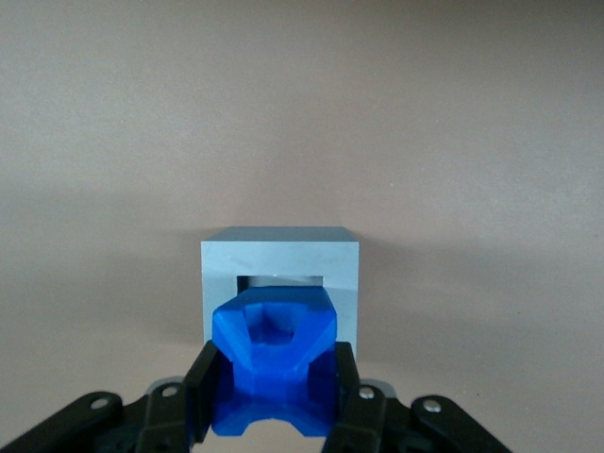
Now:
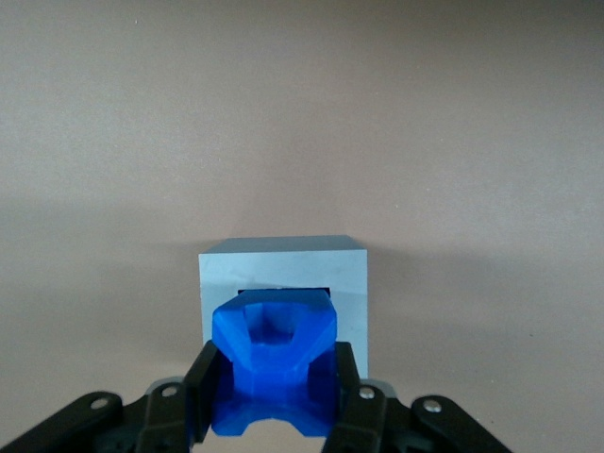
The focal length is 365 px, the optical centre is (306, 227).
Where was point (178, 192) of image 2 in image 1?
[181, 167]
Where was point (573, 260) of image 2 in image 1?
[562, 241]
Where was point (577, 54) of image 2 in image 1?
[574, 37]
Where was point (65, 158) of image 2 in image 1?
[73, 132]
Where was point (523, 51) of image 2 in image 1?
[520, 34]
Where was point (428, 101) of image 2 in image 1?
[425, 82]
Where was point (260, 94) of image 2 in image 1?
[261, 73]
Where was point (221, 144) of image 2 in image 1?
[223, 122]
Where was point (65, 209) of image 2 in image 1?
[73, 181]
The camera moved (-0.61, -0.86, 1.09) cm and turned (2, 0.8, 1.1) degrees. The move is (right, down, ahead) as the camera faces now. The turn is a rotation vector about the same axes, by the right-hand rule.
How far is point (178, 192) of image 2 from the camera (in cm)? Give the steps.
Same point in image 1: (181, 167)
Lens distortion: small
Without the rotation = (181, 167) rotated by (-2, -0.8, -1.1) degrees = (175, 182)
Disparity in y = 182 − 192 = -10 px
Pixels from centre = 182 − 227 = -45 px
Depth = (focal length × move down − pixels from centre × move ahead) / disparity = (365 × (-0.86) − (-45) × 1.09) / (-10) = (-313.9 − (-49.05)) / (-10) = -264.85 / (-10) = 26.5 cm
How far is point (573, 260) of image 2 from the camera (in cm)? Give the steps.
Same point in image 1: (562, 241)
Lens distortion: small
Without the rotation = (562, 241) rotated by (-2, -0.8, -1.1) degrees = (555, 249)
Disparity in x = 555 − 573 = -18 px
Pixels from centre = 555 − 306 = 249 px
Depth = (focal length × move right − pixels from centre × move ahead) / disparity = (365 × (-0.61) − 249 × 1.09) / (-18) = (-222.65 − 271.41) / (-18) = -494.06 / (-18) = 27.4 cm
